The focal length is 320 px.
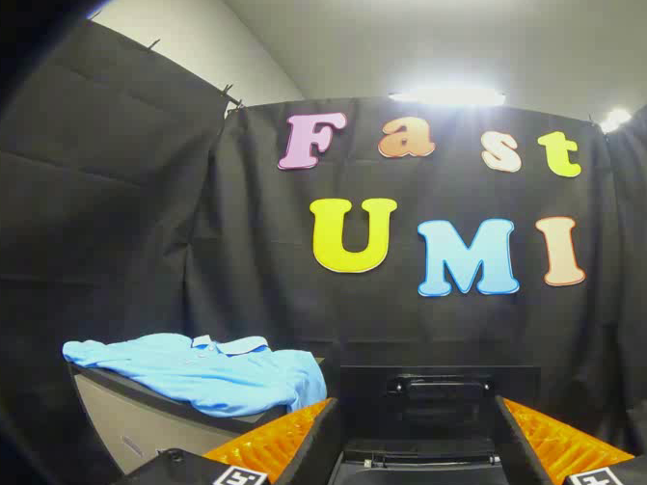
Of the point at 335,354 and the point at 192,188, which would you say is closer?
the point at 335,354

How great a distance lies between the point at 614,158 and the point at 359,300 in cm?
132.9

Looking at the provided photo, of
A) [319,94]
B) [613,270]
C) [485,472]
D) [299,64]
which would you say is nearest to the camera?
[485,472]

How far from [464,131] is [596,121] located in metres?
0.912

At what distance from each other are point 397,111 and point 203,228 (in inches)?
38.79

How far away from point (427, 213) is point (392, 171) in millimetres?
252

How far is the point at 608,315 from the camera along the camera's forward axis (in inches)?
29.81

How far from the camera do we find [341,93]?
2544 mm

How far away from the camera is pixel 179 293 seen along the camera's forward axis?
1087mm

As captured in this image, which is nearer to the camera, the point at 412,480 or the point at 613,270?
the point at 412,480

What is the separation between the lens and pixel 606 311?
2.524ft

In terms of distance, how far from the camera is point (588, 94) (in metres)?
1.666

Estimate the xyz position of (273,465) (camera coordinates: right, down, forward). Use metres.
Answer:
(-0.026, 0.086, 0.085)

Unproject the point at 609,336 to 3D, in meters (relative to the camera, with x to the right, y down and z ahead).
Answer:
(0.994, 0.373, 0.727)

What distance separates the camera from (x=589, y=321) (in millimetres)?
802

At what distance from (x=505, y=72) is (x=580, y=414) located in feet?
8.691

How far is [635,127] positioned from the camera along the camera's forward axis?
772 mm

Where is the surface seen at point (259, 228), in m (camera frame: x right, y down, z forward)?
(-0.249, -0.067, 1.205)

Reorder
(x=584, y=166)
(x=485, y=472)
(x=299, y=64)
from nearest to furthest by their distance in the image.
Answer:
(x=485, y=472) < (x=584, y=166) < (x=299, y=64)

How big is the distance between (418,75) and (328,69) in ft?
2.433

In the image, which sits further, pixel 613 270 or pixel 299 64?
pixel 299 64

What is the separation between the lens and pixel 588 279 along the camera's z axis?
0.840 meters

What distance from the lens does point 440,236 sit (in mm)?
1061
